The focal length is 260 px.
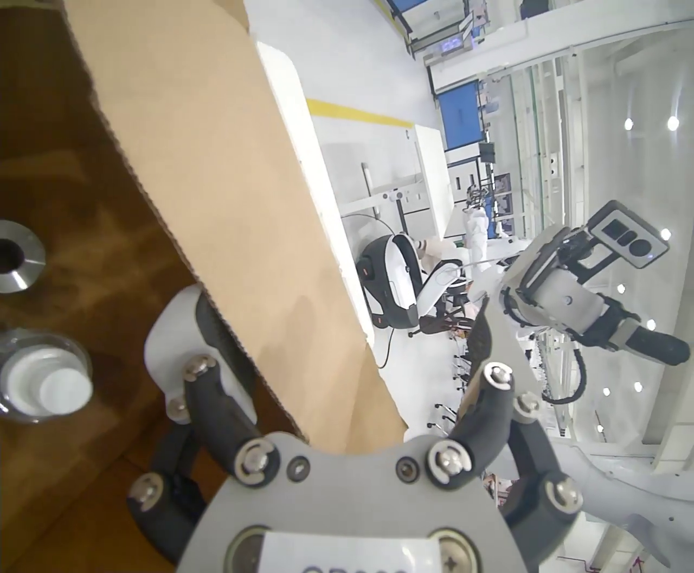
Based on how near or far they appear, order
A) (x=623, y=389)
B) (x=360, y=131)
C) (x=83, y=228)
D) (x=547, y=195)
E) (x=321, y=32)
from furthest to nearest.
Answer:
(x=547, y=195) → (x=623, y=389) → (x=360, y=131) → (x=321, y=32) → (x=83, y=228)

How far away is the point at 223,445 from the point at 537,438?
3.49 inches

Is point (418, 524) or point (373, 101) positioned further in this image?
point (373, 101)

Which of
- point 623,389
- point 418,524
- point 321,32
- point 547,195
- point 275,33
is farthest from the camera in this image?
point 547,195

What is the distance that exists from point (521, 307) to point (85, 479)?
410mm

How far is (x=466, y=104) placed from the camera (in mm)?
6280

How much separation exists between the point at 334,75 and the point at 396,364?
257.1cm

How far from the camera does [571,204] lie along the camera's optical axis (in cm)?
606.1

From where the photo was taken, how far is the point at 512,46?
199.02 inches

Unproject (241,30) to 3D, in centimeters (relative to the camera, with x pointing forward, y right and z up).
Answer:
(13.5, -6.3, 14.3)

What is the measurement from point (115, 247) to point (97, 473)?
173mm

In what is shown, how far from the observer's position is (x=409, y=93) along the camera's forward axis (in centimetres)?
410.1

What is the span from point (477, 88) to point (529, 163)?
2261 mm

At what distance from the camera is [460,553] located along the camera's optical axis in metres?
0.05

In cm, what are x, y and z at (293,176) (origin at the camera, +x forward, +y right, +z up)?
(17.0, -4.0, 7.3)

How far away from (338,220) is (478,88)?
7.83 metres

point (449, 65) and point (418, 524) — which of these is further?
point (449, 65)

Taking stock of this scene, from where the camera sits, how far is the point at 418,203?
9.954 feet

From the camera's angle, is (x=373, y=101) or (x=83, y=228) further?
(x=373, y=101)

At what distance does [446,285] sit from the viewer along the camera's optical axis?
1854 millimetres

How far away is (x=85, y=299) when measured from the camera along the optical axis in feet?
0.60

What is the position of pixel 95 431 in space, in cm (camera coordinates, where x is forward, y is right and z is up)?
(17.7, -19.2, -10.7)

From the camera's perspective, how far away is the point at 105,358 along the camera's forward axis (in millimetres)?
189
